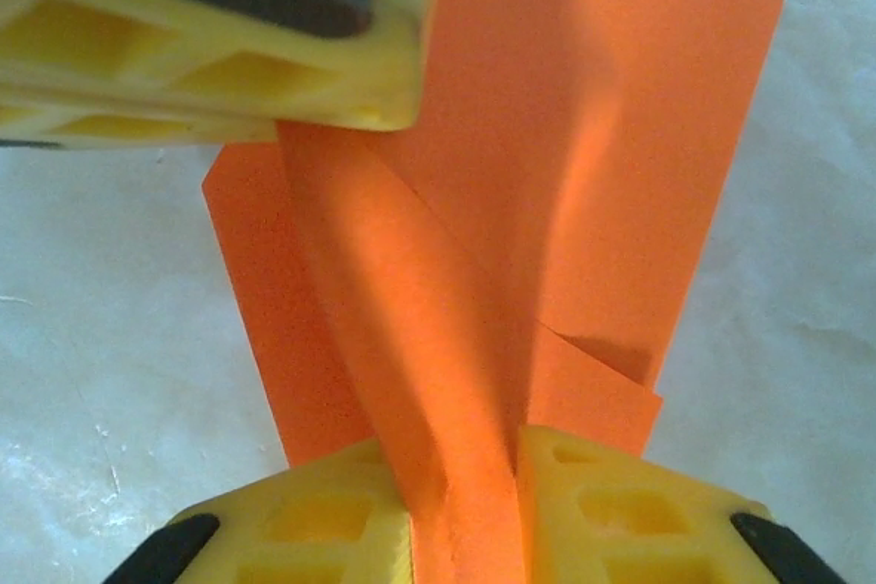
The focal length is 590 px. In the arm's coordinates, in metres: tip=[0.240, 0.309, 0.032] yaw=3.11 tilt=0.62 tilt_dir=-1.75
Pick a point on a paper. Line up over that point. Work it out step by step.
Paper: at (592, 125)
Spot straight below the gripper: (478, 454)
Error right in the image ≈ 0.027 m
Error up in the image ≈ 0.063 m
Image right, in the arm's axes = (cos(yaw), sin(yaw)) = (cos(3.11), sin(3.11)) = (-1.000, 0.032)
Image up, in the arm's axes = (-sin(yaw), cos(yaw)) = (-0.032, -1.000)
Move = error right × image right + error up × image up = 0.027 × (-1.000, 0.032) + 0.063 × (-0.032, -1.000) = (-0.029, -0.062) m
New position = tip + move = (0.240, 0.309) + (-0.029, -0.062) = (0.211, 0.247) m
Length of the move = √((-0.029)² + (-0.062)²) = 0.068 m
Lined up already (within 0.02 m)? 0.068 ≥ 0.02, so no
